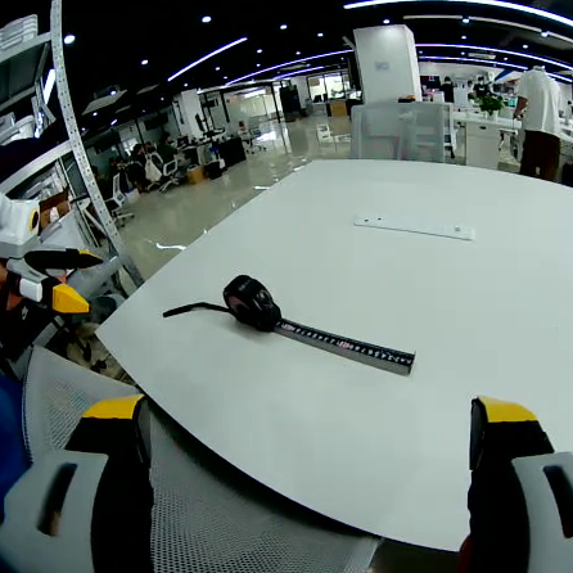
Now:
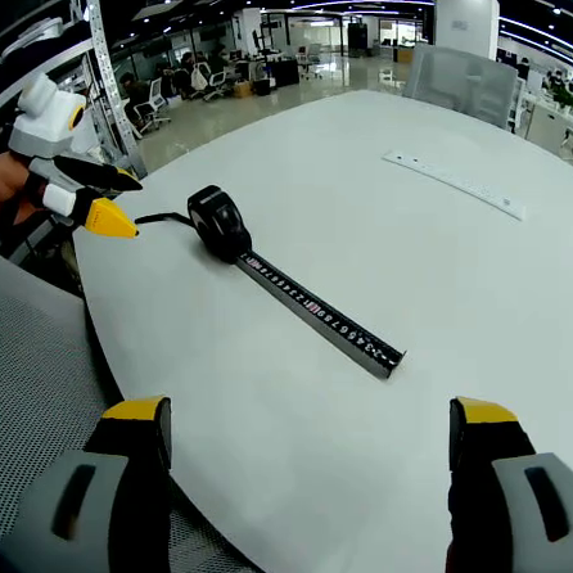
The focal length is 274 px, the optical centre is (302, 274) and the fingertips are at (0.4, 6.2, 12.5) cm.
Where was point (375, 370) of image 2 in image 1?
[399, 370]
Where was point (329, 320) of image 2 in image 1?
[358, 349]
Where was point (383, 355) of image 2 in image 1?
[402, 359]
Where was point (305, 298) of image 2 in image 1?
[336, 340]
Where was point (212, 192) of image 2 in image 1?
[244, 280]
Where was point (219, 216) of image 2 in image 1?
[258, 298]
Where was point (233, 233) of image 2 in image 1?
[267, 308]
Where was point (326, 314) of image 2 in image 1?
[355, 346]
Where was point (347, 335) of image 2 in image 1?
[374, 355]
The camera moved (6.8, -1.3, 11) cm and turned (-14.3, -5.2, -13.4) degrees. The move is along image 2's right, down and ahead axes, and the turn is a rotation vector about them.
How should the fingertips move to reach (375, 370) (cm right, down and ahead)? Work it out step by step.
In image 1: (399, 370)
Lens distortion: too large to triangulate
Estimated depth ≈ 23.6 cm
Right of the camera ≈ 6.8 cm
Down from the camera ≈ 8.9 cm
From the fingertips = (right, down, depth) - fingertips = (6.8, 8.9, 23.6) - (0.4, 6.2, 12.5) = (6.4, 2.7, 11.1) cm
Between the fingers? no
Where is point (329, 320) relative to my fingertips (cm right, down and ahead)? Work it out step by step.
In image 1: (358, 349)
Lens distortion: small
Corrected for the turn = (358, 349) rotated by (14.3, 5.2, 13.4) degrees = (371, 294)
Disparity in x = 371 - 329 = 42 px
Pixels from centre = 371 - 302 = 69 px
Depth = (focal length × move right - pixels from centre × move ahead) / disparity = (274 × 6.8 - 69 × 11) / 42 = (1863.2 - 759) / 42 = 1104.2 / 42 = 26.3 cm
Right of the camera ≈ 2.7 cm
Down from the camera ≈ 4.5 cm
From the fingertips = (right, down, depth) - fingertips = (2.7, 4.5, 26.3) - (0.4, 6.2, 12.5) = (2.3, -1.7, 13.8) cm
Between the fingers? no
